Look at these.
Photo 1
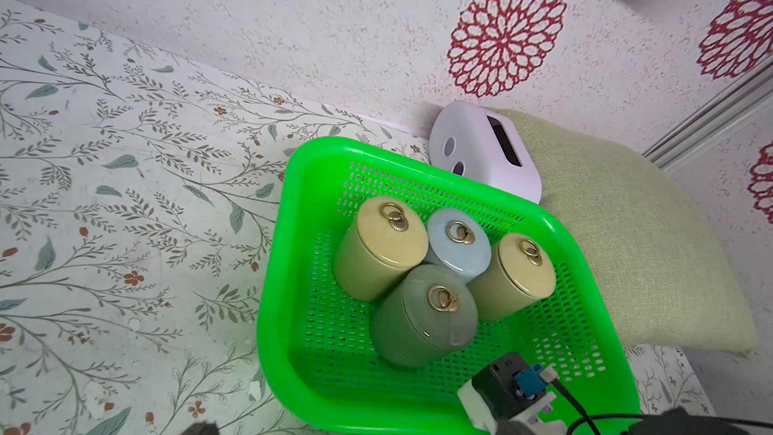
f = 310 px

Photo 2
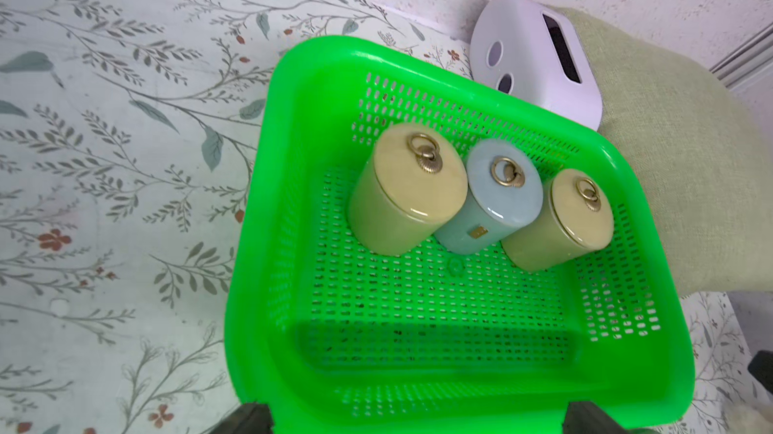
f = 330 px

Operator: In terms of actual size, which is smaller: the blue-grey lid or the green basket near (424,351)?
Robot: the blue-grey lid
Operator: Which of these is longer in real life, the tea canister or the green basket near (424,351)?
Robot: the green basket
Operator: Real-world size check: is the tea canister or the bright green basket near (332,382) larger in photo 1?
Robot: the bright green basket
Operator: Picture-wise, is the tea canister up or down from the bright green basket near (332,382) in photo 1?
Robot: up
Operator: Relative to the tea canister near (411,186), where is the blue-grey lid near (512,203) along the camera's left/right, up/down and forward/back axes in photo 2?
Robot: right: 3.2 inches, down: 0.3 inches, forward: 1.5 inches
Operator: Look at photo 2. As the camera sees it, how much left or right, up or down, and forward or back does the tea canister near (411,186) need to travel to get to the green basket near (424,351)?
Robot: right: 0.4 inches, down: 5.0 inches, forward: 2.1 inches
